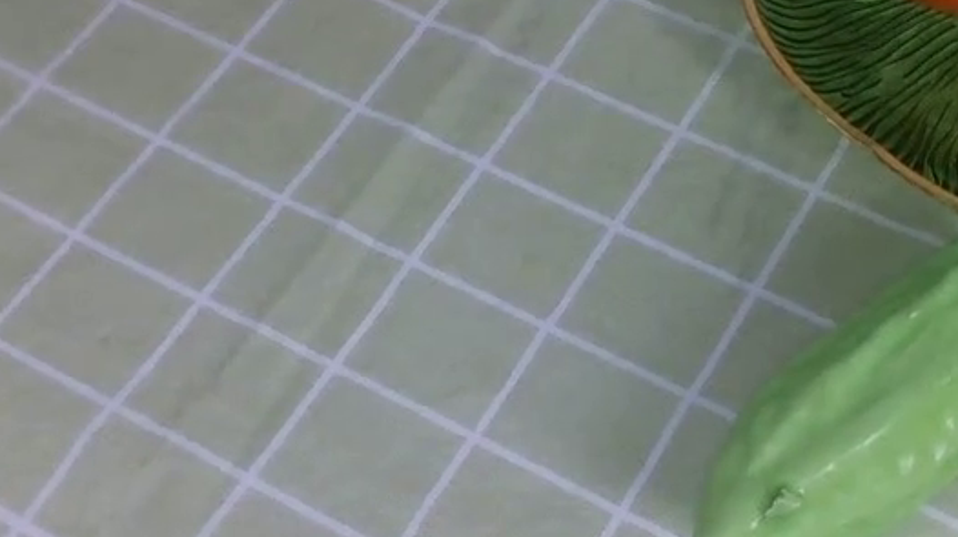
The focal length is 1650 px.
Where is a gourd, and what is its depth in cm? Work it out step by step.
Location: (911, 390)
Endpoints: (819, 341), (940, 486)
Apparent size = √((940 - 819)² + (486 - 341)²) = 189 px
Actual size ≈ 4.8 cm
Depth = focal length · actual size / apparent size = 1650 · 4.8 / 189 = 41.9 cm
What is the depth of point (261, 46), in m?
0.546
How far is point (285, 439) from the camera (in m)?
0.468
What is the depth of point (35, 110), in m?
0.535
